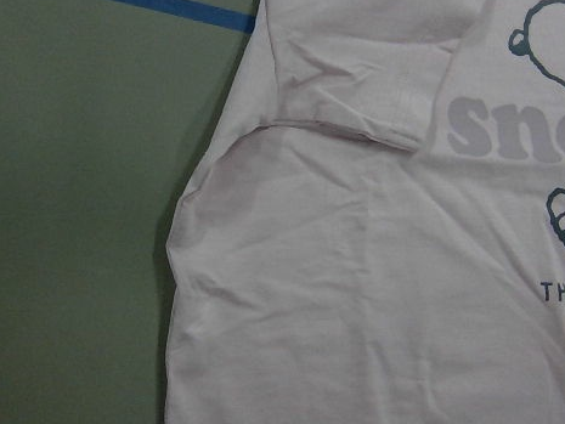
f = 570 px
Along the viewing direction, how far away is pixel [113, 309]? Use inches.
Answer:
10.1 inches
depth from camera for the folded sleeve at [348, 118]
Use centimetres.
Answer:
29.5 centimetres
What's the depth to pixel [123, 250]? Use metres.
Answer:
0.261 metres
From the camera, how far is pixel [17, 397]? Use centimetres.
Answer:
24.3 centimetres
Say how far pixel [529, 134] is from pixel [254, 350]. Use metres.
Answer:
0.194 metres
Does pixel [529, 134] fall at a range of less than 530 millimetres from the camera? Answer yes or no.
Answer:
Yes
